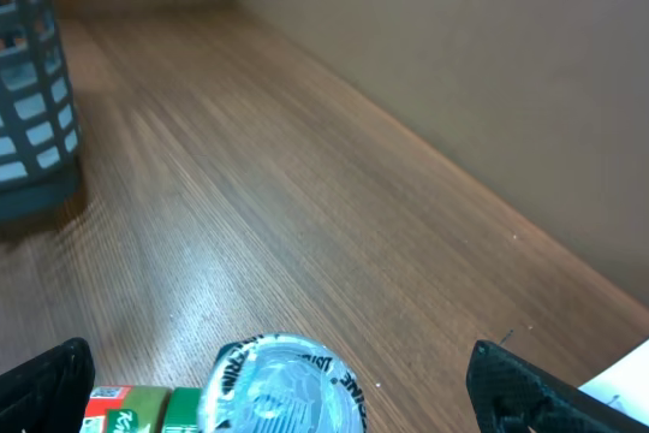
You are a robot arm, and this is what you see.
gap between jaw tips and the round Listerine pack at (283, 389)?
About 20 mm.
